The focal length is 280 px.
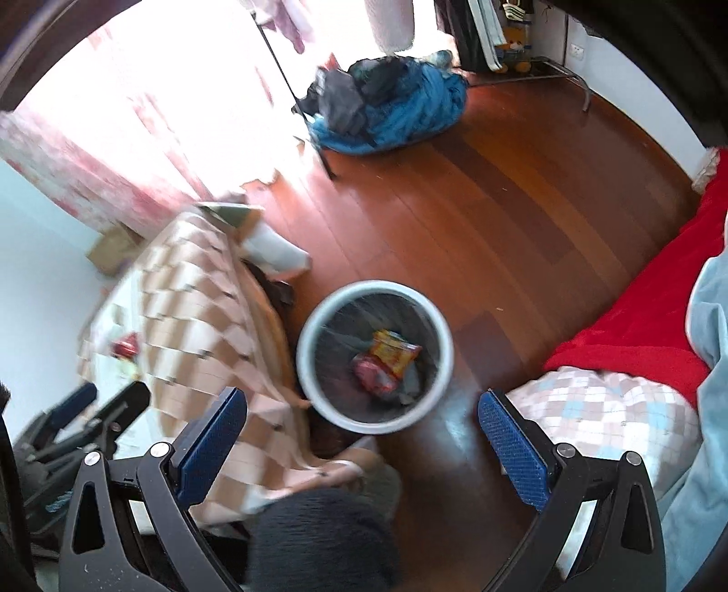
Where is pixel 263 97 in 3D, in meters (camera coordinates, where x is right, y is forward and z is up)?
(-0.378, 0.805, 0.817)

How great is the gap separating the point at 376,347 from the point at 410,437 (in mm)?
243

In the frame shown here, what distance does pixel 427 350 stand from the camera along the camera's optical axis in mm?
522

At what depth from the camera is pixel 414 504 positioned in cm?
56.9

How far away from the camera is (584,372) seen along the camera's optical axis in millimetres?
285

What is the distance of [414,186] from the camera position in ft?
2.820

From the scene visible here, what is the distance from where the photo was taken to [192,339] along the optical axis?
1.135ft

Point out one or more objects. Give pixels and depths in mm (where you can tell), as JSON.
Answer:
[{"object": "red wrapper", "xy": [125, 347], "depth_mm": 359}, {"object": "red blanket", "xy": [637, 319]}, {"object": "white-rimmed bin", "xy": [314, 328], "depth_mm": 486}, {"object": "yellow-orange wrapper", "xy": [391, 351], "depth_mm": 606}, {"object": "dark fuzzy slipper", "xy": [319, 538], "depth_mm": 196}]

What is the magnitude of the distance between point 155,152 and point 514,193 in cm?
124.5

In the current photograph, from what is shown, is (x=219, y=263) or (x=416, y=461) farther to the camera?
(x=416, y=461)

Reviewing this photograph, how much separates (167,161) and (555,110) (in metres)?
1.674

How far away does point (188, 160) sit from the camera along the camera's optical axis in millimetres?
795

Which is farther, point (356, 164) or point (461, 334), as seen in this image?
point (356, 164)

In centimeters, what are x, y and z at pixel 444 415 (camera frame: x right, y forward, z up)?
(20.2, 62.7, -25.6)

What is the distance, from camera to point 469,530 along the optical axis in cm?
50.3

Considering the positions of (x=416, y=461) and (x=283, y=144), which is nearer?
(x=416, y=461)

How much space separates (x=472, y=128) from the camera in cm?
88.6

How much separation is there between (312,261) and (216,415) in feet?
2.665
